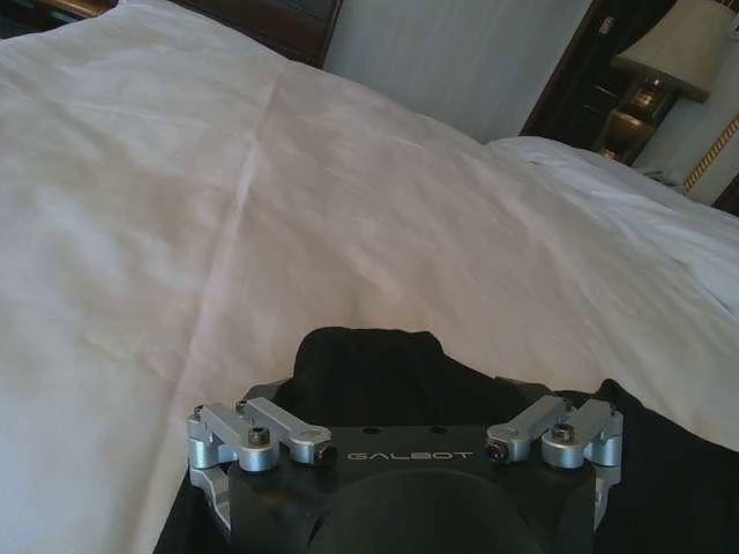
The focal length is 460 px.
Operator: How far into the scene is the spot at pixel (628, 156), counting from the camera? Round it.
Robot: Around 219 cm.
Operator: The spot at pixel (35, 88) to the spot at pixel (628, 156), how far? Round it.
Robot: It comes to 239 cm.
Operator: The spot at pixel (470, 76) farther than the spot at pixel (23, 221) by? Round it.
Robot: The spot at pixel (470, 76) is 286 cm farther back.
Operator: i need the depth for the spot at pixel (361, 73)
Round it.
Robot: Roughly 299 cm.
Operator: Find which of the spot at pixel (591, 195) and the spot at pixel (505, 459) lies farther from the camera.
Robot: The spot at pixel (591, 195), I'd say.
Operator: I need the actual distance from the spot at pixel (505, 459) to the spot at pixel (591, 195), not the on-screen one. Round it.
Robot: 109 cm
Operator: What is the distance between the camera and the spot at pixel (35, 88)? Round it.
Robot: About 42 cm from the camera.
